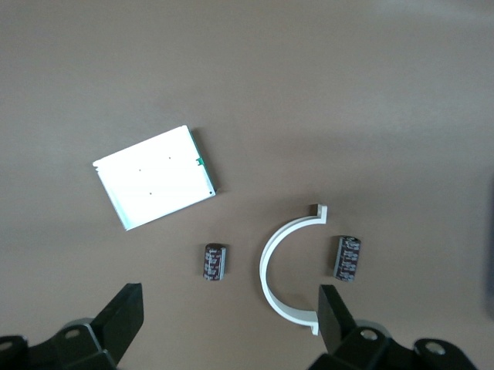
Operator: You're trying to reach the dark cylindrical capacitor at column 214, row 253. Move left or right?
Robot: left
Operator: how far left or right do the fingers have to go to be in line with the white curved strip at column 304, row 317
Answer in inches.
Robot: right: 3.7
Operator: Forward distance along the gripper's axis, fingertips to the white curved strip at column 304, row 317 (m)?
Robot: 0.274
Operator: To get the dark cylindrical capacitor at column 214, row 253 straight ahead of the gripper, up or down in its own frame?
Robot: down
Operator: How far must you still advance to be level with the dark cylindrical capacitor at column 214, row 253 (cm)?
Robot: 25.1
